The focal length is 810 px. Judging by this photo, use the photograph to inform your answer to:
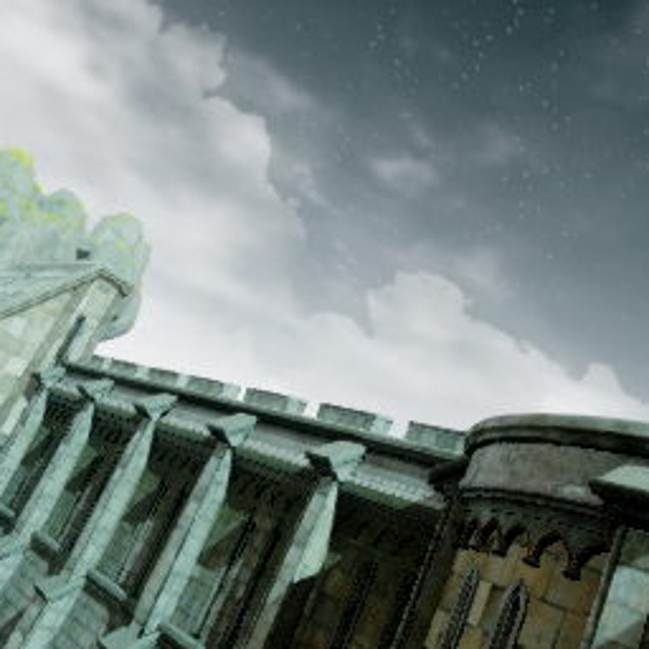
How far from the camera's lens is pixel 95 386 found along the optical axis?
910 inches

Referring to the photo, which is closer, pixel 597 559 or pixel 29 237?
pixel 597 559

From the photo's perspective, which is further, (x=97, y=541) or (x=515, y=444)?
(x=97, y=541)

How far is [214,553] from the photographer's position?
16.6 m

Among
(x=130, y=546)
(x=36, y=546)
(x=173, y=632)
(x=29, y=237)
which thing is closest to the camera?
(x=173, y=632)

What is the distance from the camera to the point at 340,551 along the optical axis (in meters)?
14.1

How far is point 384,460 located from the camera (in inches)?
558

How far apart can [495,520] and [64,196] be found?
5195 centimetres

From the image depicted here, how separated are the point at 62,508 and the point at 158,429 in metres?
4.27

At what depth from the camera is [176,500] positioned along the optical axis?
18527 millimetres

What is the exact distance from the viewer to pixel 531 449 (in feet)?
27.7

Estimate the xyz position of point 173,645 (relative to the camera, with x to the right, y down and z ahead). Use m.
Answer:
(-2.68, 5.93, 15.95)

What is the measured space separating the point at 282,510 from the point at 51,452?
1119 cm

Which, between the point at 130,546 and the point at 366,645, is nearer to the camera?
the point at 366,645

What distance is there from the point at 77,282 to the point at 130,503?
9704 millimetres

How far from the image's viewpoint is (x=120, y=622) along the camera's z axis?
17.7 metres

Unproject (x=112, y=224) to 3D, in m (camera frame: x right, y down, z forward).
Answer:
(-15.77, -7.87, 64.21)

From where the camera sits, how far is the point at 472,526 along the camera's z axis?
31.2 ft

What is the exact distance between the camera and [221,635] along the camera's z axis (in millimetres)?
15261

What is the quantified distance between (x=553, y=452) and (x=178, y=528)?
10.8 metres

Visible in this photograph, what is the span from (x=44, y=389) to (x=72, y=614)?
888cm

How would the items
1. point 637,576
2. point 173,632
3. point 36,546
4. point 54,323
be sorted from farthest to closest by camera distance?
point 54,323 → point 36,546 → point 173,632 → point 637,576

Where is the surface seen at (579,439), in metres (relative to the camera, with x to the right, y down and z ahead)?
(2.51, 1.11, 7.71)
